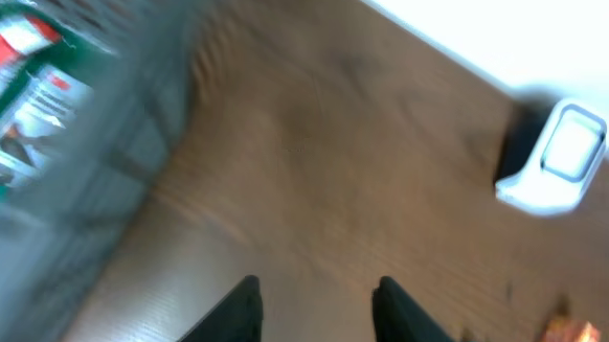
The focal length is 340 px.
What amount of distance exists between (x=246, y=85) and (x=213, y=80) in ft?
0.12

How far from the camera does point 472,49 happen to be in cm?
46.0

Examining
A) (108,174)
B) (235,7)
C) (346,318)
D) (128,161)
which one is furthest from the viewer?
(235,7)

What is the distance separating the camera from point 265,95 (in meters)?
0.40

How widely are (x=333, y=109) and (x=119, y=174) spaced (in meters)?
0.25

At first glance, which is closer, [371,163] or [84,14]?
[84,14]

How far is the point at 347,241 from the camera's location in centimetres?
40.0

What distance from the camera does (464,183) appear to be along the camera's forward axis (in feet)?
1.47

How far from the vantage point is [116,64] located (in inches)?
13.13

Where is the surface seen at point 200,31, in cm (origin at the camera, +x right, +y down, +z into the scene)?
(-12.1, -16.2, 39.8)

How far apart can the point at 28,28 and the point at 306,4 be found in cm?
29.1

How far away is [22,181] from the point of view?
0.977 feet

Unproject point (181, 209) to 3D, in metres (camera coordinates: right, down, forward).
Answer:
(-0.131, 0.041, 0.365)

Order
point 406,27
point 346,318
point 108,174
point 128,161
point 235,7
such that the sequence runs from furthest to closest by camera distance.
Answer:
point 406,27 → point 235,7 → point 346,318 → point 128,161 → point 108,174

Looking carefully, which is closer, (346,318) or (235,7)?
(346,318)

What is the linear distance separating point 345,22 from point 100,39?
11.08 inches

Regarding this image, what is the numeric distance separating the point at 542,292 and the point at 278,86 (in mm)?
448

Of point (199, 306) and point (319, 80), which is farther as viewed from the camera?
point (319, 80)

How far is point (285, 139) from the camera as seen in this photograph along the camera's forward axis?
0.40 m

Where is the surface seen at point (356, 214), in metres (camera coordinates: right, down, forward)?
(0.062, 0.053, 0.407)

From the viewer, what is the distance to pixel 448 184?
441 millimetres

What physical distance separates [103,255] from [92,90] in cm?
16.1

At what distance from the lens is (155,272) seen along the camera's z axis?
0.35 m
